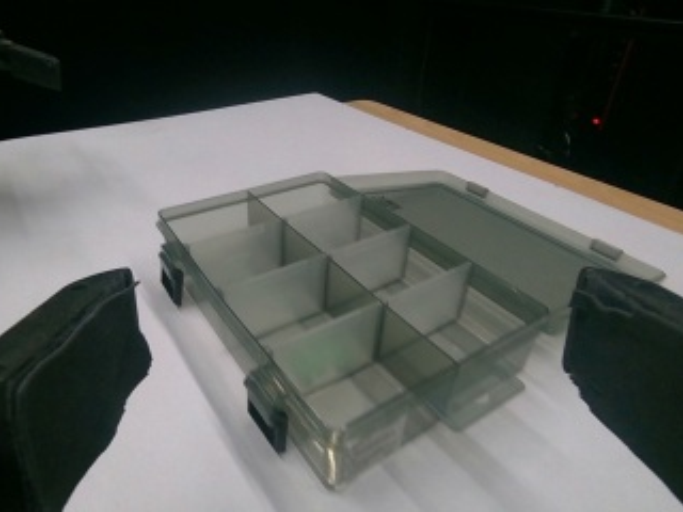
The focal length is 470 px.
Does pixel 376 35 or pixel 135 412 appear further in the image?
pixel 376 35

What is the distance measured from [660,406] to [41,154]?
1.804 ft

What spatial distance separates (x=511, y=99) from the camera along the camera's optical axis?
140.6 cm

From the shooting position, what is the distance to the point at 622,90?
1578 mm

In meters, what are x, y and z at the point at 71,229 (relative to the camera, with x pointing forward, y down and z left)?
(0.345, -0.021, 0.210)

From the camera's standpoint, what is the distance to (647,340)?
0.250 feet

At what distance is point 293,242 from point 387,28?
124.6 cm

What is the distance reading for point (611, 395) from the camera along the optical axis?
83 mm

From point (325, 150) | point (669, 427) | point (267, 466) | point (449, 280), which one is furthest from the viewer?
point (325, 150)

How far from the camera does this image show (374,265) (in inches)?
11.33

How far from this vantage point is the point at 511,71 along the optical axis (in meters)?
1.368

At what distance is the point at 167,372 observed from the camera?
233mm

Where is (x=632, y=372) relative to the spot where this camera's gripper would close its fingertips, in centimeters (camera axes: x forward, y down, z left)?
(-3.4, 1.3, -4.7)

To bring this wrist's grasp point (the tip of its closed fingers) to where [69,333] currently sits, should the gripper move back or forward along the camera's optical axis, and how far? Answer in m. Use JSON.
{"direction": "back", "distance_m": 0.047}

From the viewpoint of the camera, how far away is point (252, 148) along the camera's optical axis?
51.2 cm

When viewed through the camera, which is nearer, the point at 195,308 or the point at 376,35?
the point at 195,308

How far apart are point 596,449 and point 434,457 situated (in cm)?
7.4

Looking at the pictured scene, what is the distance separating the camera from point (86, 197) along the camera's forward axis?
0.392m

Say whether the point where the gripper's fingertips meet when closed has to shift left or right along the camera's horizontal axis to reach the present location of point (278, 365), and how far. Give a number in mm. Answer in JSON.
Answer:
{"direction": "left", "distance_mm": 26}

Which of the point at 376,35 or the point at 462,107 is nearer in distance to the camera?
the point at 376,35

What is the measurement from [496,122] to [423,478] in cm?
142.1

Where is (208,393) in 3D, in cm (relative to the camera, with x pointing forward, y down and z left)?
(22.2, 6.7, 6.5)

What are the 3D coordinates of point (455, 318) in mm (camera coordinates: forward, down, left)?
(273, 36, -65)

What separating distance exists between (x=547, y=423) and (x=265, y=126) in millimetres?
469

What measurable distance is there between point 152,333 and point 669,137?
5.616ft

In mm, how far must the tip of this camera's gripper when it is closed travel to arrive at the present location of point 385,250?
176

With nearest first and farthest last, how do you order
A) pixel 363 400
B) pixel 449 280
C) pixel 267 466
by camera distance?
pixel 267 466, pixel 363 400, pixel 449 280
